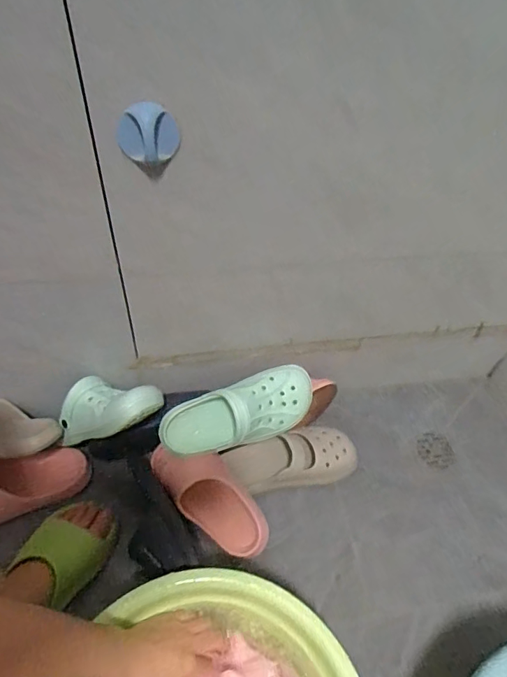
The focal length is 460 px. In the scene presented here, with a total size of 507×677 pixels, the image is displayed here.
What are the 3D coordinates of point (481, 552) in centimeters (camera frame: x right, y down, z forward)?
(37.9, 35.5, 75.8)

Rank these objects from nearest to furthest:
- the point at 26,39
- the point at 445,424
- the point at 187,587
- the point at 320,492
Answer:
the point at 26,39 < the point at 187,587 < the point at 320,492 < the point at 445,424

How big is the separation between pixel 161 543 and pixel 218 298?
392 millimetres

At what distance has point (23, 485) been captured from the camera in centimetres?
73.0

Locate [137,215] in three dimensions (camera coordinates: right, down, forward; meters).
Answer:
(-0.140, -0.149, 0.553)

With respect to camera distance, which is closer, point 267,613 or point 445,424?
point 267,613

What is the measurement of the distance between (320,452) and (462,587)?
0.299 m

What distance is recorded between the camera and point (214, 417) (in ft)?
2.384

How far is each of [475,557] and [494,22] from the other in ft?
2.456

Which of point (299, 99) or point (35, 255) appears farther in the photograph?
point (35, 255)

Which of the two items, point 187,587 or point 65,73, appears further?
point 187,587

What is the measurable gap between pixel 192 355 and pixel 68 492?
299 mm

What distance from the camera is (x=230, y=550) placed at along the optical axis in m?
0.695

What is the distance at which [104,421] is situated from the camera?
671 millimetres

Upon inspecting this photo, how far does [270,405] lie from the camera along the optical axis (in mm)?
725

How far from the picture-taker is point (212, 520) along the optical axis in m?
0.704

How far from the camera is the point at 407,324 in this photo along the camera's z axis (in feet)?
2.642

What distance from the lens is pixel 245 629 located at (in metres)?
0.593

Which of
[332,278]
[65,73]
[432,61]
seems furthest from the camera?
[332,278]

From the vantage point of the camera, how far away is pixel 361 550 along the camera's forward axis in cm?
74.6

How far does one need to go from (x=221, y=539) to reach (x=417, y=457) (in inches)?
15.84

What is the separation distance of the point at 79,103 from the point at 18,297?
31.0 cm

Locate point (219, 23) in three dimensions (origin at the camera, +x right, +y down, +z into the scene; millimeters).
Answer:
(-35, -326, 473)
